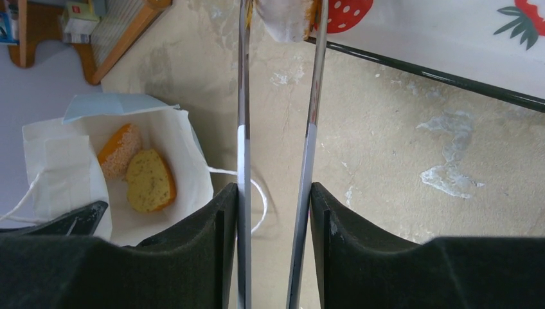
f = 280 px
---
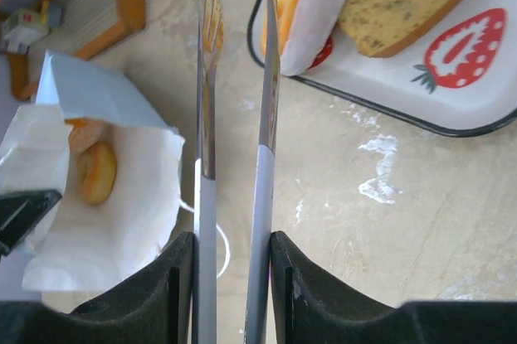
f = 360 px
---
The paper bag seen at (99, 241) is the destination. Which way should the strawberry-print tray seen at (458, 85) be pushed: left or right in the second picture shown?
left
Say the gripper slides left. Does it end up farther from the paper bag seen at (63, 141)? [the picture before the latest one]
no
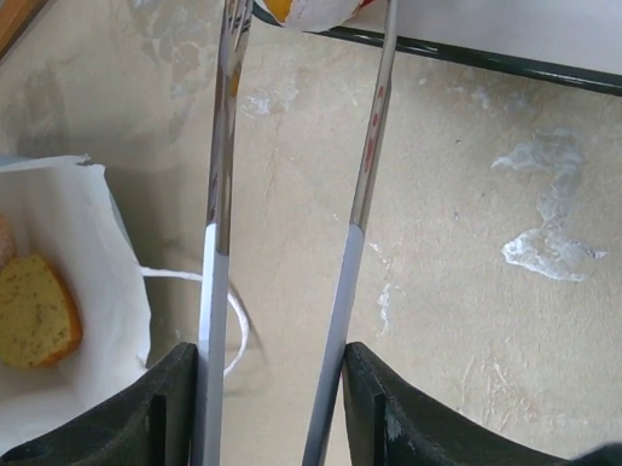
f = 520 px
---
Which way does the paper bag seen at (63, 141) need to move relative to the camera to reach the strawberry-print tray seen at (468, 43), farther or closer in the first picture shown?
closer
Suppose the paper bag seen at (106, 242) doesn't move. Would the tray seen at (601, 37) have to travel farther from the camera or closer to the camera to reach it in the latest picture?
farther
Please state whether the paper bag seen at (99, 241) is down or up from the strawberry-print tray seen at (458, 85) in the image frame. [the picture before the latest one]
down
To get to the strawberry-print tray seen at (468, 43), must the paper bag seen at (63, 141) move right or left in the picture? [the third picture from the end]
right
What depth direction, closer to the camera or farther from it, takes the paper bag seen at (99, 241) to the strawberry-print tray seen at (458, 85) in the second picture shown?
closer
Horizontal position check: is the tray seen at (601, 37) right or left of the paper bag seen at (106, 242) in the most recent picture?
right
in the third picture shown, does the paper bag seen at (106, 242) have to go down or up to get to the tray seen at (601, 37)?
up
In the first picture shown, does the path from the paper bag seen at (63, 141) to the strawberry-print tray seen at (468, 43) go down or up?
up
